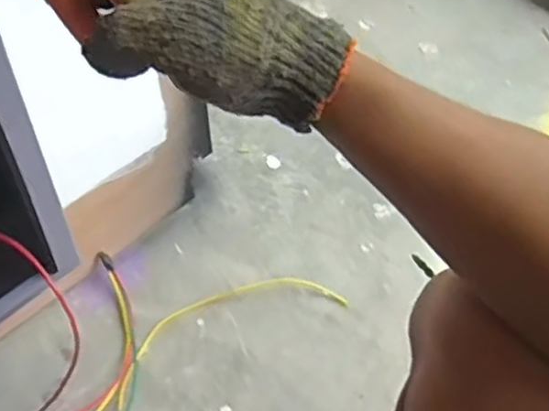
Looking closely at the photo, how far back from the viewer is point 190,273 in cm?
86.9

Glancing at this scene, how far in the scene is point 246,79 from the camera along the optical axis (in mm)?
317

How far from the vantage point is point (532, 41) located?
1188mm

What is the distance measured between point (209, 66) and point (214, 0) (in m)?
0.029

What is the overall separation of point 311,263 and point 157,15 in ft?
2.004

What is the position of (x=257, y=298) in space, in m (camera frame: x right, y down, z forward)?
(-0.021, 0.108, 0.843)

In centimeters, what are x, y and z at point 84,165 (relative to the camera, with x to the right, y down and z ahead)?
(-21.1, -4.6, 78.7)

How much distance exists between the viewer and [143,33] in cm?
30.1

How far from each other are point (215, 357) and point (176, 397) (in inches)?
2.41

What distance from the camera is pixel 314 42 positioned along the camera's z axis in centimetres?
32.8

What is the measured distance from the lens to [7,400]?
2.416ft

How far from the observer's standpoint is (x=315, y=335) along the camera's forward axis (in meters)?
0.827

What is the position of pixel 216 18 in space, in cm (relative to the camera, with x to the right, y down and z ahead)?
(-2.5, -8.1, 30.3)

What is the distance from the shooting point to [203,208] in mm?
927

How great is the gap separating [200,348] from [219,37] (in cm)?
55.2

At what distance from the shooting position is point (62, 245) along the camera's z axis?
0.576 metres

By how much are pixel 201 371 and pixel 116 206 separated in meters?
0.206
